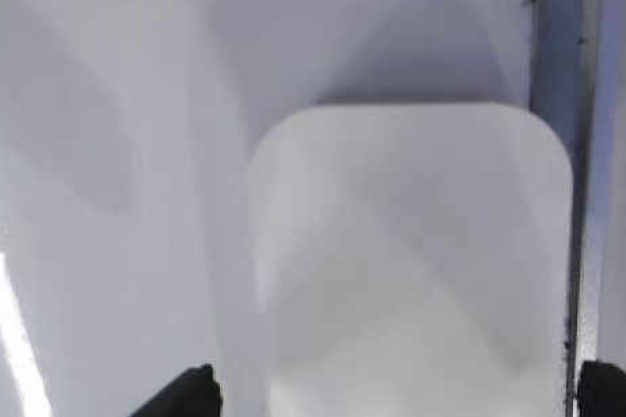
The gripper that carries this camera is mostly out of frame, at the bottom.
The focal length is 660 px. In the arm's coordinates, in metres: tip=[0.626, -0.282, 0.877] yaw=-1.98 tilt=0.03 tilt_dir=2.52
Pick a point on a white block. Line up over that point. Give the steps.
White block: pixel (408, 361)
Where the gripper would land: (396, 371)
Error right in the image ~ 0.002 m
Error up in the image ~ 0.002 m
Image right, in the arm's axes = (cos(yaw), sin(yaw)) = (cos(-1.98), sin(-1.98)) = (-0.398, -0.917)
Image up, in the arm's axes = (-sin(yaw), cos(yaw)) = (0.917, -0.398)
Move = error right * image right + error up * image up = 0.002 * (-0.398, -0.917) + 0.002 * (0.917, -0.398) = (0.001, -0.003) m
Goal = tip + move = (0.626, -0.282) + (0.001, -0.003) = (0.627, -0.285) m
Length of the move = sqrt(0.001**2 + (-0.003)**2) = 0.003 m
Lined up to begin with (within 0.02 m)? 0.003 < 0.02, so yes
